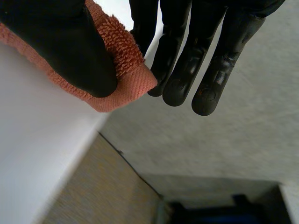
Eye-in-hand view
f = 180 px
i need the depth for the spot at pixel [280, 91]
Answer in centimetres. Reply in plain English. Relative to the camera, the spot at pixel [280, 91] sits at a depth of 66.7 centimeters.
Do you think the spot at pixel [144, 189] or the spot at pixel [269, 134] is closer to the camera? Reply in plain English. Between the spot at pixel [144, 189] and the spot at pixel [269, 134], the one closer to the camera is the spot at pixel [269, 134].
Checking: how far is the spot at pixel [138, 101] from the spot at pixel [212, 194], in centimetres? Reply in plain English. Straight-line distance, the spot at pixel [138, 101] to the spot at pixel [212, 194]: 82.5 centimeters.
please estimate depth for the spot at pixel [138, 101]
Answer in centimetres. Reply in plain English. The spot at pixel [138, 101] has a depth from the camera of 86.6 centimeters.
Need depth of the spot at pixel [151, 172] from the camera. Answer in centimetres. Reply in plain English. Looking through the camera, the spot at pixel [151, 172] is about 121.7 centimeters away.
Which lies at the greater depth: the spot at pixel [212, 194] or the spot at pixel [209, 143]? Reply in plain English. Between the spot at pixel [212, 194] and the spot at pixel [209, 143], the object deeper in the scene is the spot at pixel [212, 194].
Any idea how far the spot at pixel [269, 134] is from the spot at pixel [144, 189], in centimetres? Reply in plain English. The straight-line distance between the spot at pixel [269, 134] and the spot at pixel [144, 189] is 87.3 centimeters.
